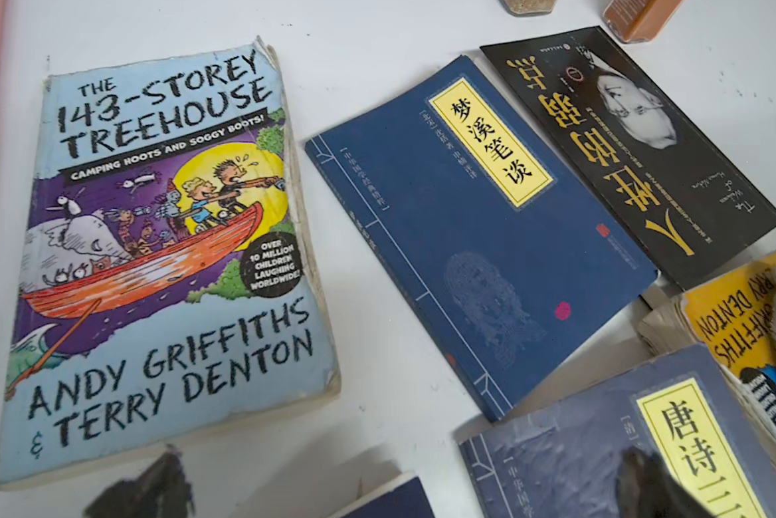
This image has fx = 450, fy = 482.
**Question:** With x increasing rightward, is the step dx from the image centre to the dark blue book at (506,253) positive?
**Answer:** yes

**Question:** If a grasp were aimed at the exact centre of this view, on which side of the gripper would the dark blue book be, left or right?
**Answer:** right

